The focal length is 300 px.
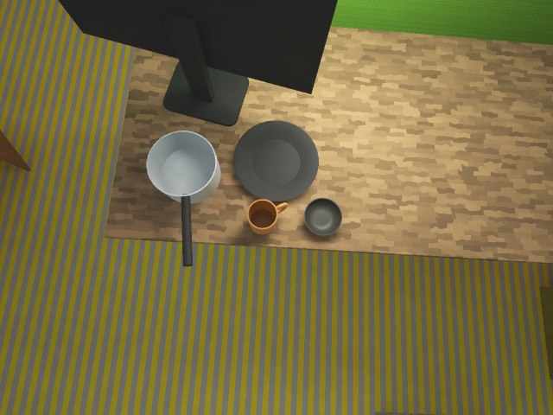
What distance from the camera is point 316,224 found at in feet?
2.701

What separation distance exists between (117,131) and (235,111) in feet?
3.822

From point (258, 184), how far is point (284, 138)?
15.5cm

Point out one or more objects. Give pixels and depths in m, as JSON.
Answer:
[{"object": "monitor", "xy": [218, 42], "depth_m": 0.662}, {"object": "bowl", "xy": [322, 216], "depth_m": 0.828}, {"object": "mug", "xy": [263, 215], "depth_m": 0.821}, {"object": "plate", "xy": [276, 161], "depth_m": 0.854}]

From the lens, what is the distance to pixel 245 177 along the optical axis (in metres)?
0.829

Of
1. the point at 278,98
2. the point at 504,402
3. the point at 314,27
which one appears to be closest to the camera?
the point at 314,27

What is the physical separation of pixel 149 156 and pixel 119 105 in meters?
1.250

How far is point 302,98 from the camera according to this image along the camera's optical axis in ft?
2.955

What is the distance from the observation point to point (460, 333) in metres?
1.586

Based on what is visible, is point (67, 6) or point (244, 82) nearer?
point (67, 6)

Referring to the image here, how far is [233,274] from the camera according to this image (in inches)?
62.69

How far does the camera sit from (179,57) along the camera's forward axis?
0.706m

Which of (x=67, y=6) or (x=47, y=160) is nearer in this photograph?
(x=67, y=6)

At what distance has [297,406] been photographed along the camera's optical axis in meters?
1.481

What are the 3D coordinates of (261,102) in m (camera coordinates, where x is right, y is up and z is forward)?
(-0.044, 0.308, 0.892)

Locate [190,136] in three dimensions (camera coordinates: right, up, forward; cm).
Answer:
(-22.2, 18.4, 78.4)

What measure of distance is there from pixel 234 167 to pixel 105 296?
1.178 m

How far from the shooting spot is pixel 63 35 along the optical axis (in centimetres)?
182.4
